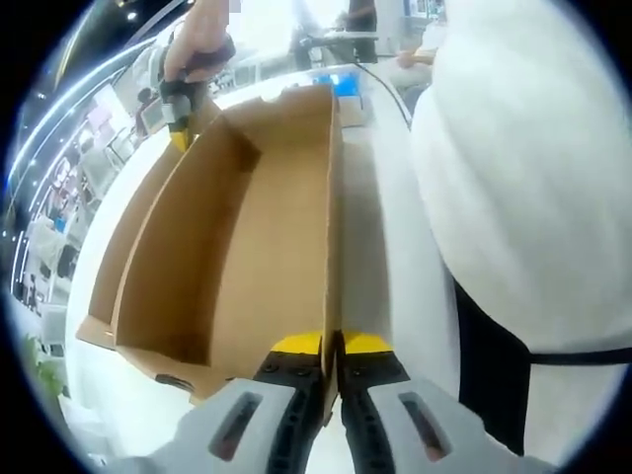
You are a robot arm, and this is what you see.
**What is the distance between the camera and the cardboard shoe box near column 237, row 227?
a: 21.4 cm
b: 11.7 cm**
a

**How far is the spot at pixel column 254, row 368 from me, looking through this camera?
a: 14.0 cm
b: 90.5 cm
c: 48.6 cm
d: 26.1 cm**
a

**Depth estimate for the spot at pixel column 391, row 288, please.
a: 16.2 cm
b: 66.9 cm
c: 8.0 cm
d: 32.9 cm**
a

